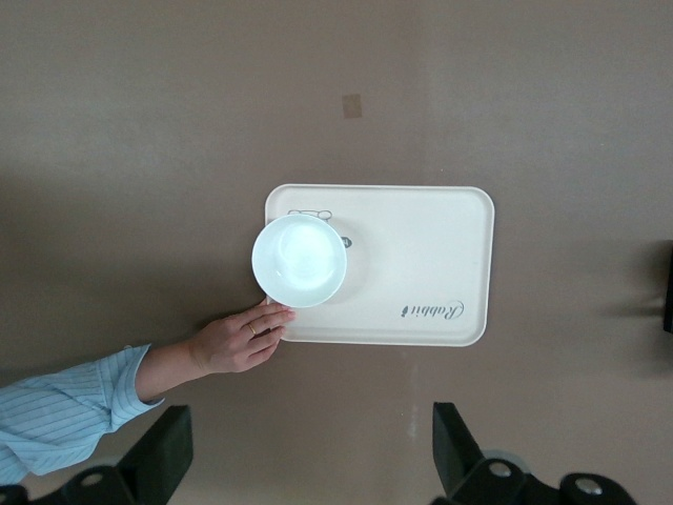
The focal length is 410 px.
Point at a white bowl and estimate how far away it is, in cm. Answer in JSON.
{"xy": [298, 251], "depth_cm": 54.7}
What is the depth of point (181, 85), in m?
0.536
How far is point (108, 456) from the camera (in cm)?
62.5
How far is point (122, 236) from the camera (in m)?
0.571
